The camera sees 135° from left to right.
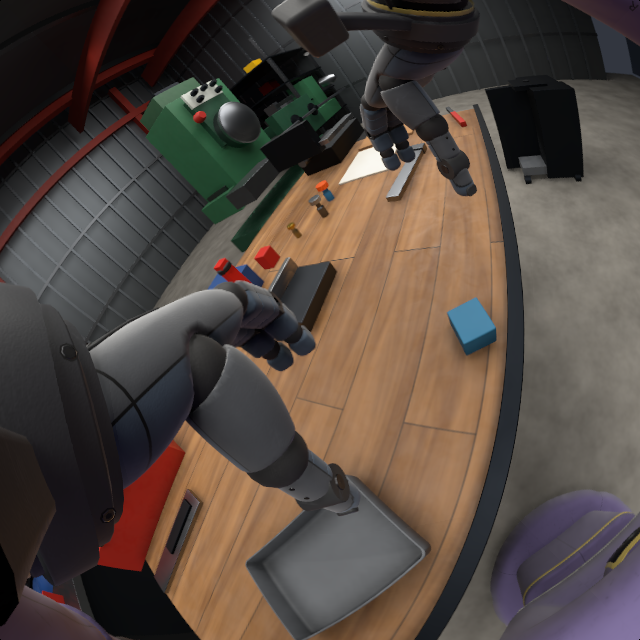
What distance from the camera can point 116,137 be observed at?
3.760m

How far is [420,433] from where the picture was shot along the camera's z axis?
0.314 m

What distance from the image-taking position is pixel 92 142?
3.260m

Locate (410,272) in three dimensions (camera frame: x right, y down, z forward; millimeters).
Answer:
(168, -88, 483)

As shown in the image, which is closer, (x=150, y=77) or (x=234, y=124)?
(x=234, y=124)

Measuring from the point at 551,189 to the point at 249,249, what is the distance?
6.832ft

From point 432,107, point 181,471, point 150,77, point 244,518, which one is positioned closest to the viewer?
point 432,107

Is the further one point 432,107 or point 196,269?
point 196,269

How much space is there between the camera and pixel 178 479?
50.2cm

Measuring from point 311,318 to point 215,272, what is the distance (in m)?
3.603

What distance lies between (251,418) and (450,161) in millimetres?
184

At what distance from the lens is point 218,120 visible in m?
2.005

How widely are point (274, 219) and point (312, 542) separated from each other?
106.2 cm

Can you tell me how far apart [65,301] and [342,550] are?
19.011ft

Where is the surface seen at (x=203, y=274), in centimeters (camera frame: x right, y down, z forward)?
(-186.4, -72.8, 404.7)

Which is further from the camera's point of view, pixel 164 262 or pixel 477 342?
pixel 164 262

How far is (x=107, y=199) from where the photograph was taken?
13.023 feet

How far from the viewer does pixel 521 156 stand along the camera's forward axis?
1.473m

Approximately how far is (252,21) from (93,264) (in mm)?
5898

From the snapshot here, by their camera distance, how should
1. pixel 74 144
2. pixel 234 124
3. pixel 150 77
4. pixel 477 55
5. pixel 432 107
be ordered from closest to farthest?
pixel 432 107 < pixel 234 124 < pixel 477 55 < pixel 74 144 < pixel 150 77

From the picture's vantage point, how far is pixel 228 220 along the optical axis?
17.337 feet

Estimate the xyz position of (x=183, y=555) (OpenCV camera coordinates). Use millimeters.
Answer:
(-283, 489, 364)

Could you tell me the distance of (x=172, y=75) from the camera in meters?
4.343
